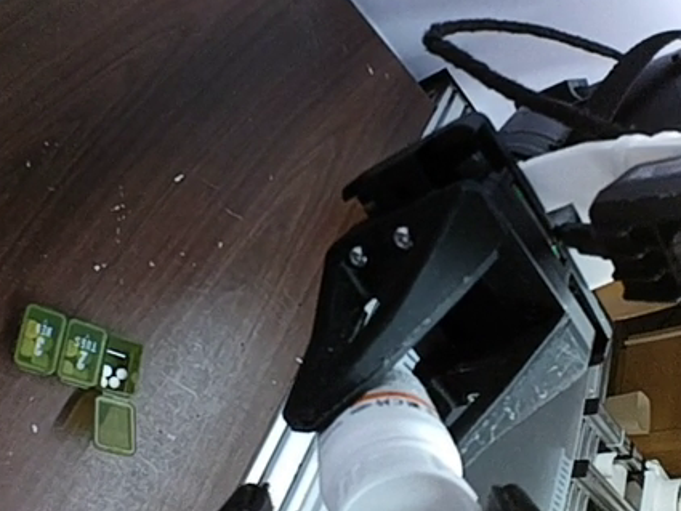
Give me the direct distance from the spot at <510, 407> to the spot at <170, 490>. Use inches.

About 11.9 inches, straight-line.

Estimate the true distance between the spot at <153, 425> and the spot at <641, 189>. Use inches.

Roughly 13.8 inches.

Has the spot at <510, 407> got more than 10 inches of space between it and the camera? Return a boolean.

False

